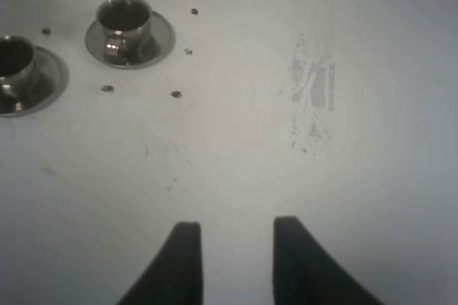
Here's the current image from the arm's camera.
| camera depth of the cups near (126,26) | 477 millimetres. |
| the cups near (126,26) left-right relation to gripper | Left. |
